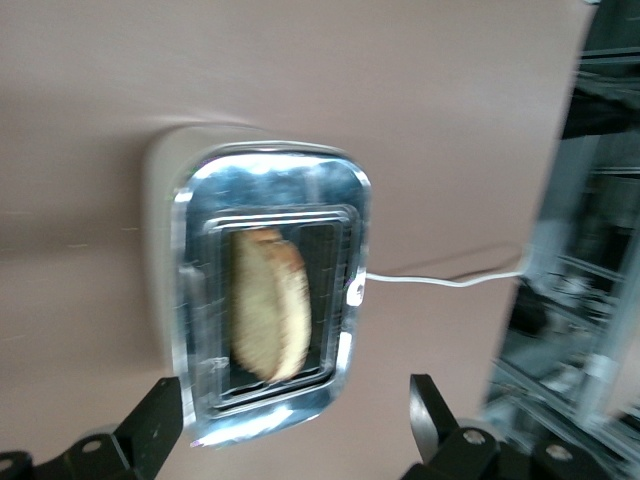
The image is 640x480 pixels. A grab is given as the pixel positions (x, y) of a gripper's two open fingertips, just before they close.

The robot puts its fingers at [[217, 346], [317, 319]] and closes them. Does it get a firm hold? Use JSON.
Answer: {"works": true}

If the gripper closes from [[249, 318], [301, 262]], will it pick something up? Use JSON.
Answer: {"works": false, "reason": "slips"}

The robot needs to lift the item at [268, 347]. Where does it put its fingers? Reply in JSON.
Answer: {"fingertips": [[226, 321], [315, 302]]}

